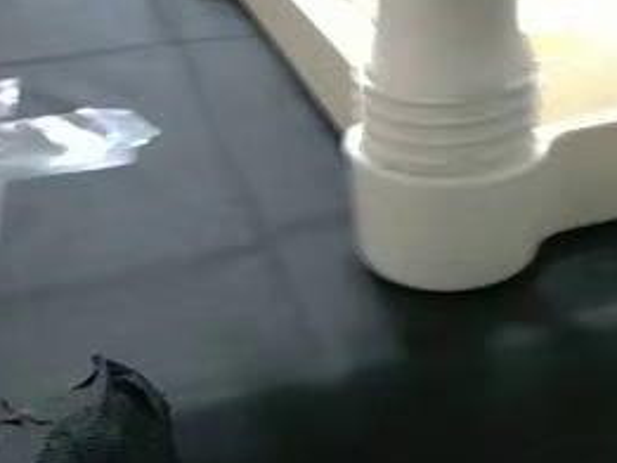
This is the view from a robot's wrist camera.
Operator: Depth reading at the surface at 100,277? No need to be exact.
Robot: 0.30 meters
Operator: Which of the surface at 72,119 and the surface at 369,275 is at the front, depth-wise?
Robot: The surface at 369,275
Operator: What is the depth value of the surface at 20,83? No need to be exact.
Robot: 0.45 meters
